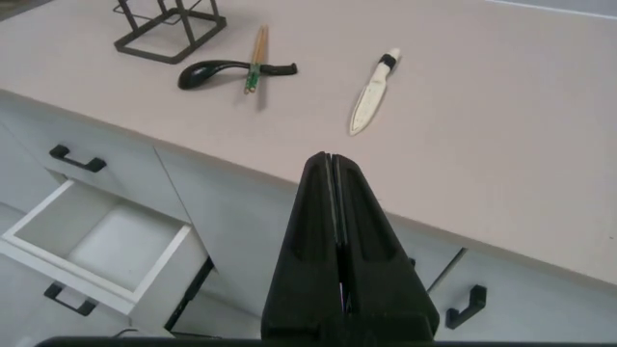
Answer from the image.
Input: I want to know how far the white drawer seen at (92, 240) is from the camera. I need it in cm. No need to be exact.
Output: 72 cm
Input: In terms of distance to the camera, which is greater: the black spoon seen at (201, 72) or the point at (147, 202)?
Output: the point at (147, 202)
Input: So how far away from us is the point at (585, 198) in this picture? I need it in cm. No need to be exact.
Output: 38 cm
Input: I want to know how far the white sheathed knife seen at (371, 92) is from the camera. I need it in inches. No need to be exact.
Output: 18 in
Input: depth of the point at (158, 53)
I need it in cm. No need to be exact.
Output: 52 cm
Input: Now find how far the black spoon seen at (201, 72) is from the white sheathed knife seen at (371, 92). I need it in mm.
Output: 243 mm
